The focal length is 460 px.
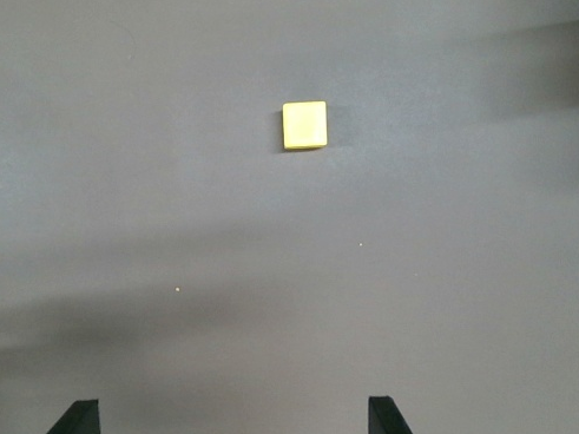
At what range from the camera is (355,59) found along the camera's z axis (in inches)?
22.05

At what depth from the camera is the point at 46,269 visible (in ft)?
1.895

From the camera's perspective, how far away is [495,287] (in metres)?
0.587

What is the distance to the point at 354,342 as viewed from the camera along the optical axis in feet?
1.941

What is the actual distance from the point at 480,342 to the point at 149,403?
44.6 cm

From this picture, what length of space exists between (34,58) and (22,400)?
45.4 cm

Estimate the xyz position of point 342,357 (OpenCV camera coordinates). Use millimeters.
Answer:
(69, 185, 594)

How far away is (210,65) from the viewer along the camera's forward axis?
558 millimetres

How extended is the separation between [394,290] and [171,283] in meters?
0.287

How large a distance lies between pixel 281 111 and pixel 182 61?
134 millimetres

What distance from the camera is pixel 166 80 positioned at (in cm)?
55.9

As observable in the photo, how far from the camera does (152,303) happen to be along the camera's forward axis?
22.98 inches

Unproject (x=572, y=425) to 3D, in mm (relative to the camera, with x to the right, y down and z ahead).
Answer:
(374, 276, 605)

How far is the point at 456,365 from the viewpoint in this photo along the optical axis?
0.596 metres

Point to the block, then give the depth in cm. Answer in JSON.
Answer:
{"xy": [306, 126], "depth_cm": 52.3}
